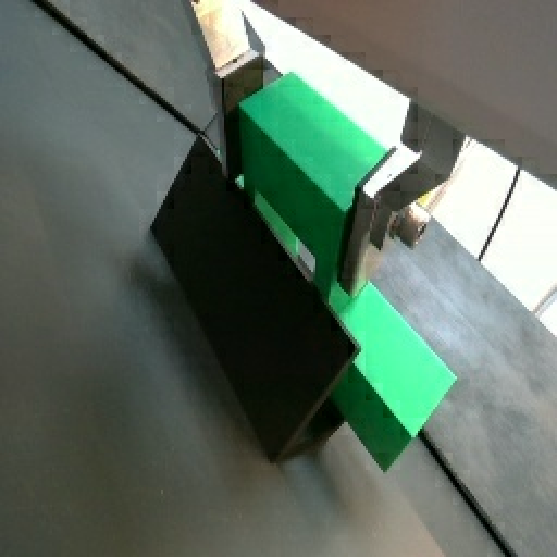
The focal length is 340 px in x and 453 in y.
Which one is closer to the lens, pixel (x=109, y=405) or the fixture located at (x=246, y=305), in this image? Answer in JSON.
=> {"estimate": "pixel (x=109, y=405)"}
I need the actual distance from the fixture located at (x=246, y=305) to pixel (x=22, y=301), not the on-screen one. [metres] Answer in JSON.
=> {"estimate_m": 0.081}
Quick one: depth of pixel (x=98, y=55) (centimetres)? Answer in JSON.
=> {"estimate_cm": 37.9}
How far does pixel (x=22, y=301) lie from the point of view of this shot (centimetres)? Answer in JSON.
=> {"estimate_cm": 9.8}
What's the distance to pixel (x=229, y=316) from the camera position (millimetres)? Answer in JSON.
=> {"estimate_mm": 155}
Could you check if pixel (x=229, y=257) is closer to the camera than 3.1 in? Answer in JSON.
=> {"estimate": false}
